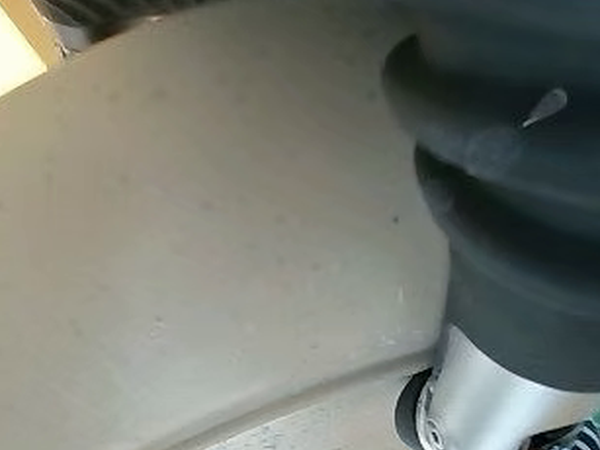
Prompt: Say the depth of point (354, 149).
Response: about 8.1 centimeters

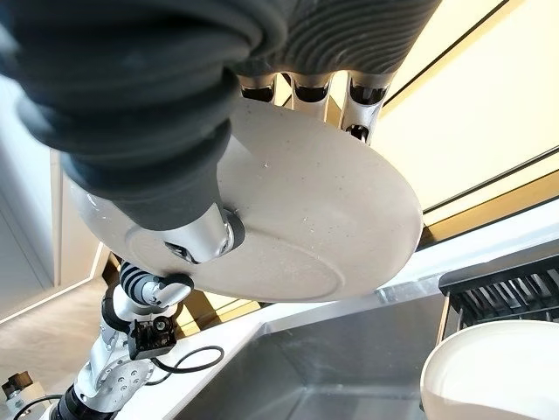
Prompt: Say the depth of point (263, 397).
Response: about 59.0 centimeters

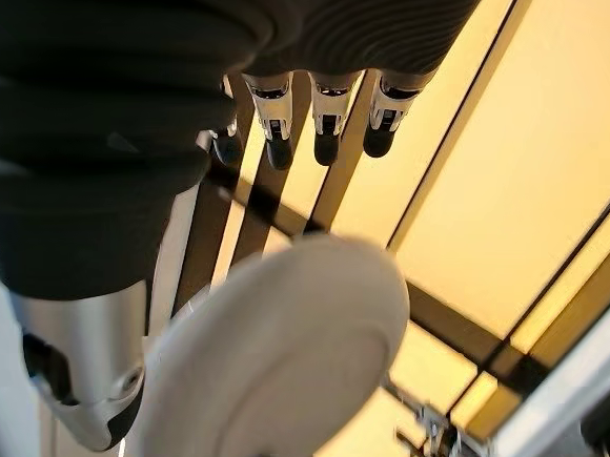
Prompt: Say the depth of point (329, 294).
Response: about 18.8 centimeters

